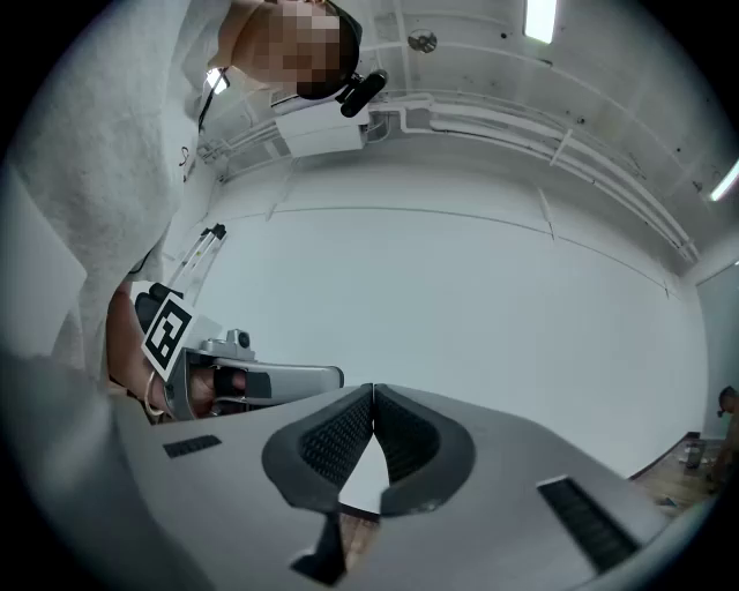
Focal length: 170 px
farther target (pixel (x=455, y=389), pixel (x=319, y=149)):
pixel (x=319, y=149)
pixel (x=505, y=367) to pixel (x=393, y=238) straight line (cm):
102.4
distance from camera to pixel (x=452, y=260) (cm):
101.3
